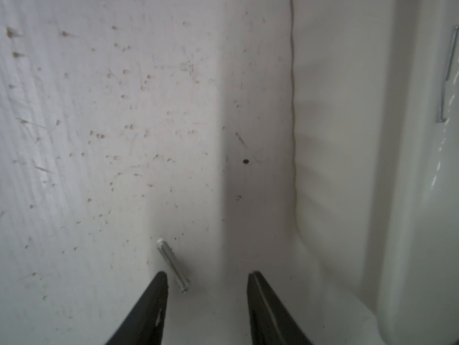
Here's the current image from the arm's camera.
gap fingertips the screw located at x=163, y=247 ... 0.031 meters
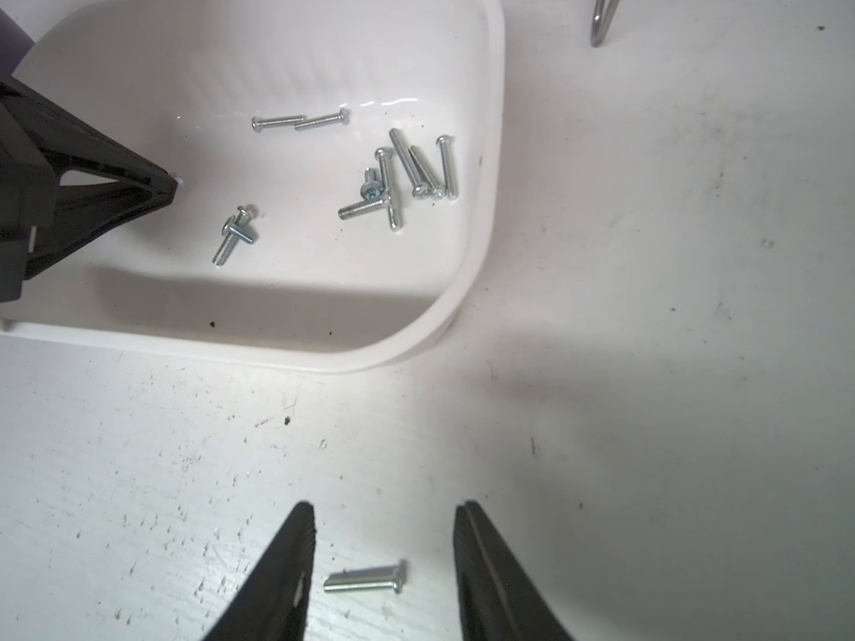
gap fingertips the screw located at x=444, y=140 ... 0.167 meters
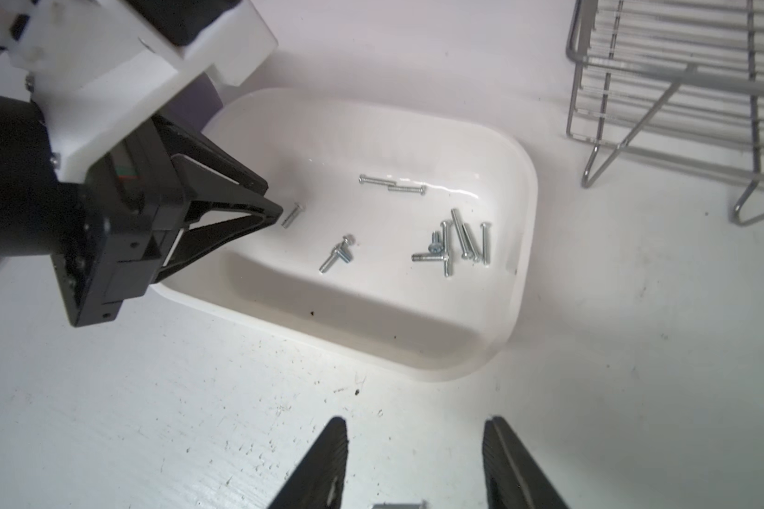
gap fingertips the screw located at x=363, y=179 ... 0.221 meters
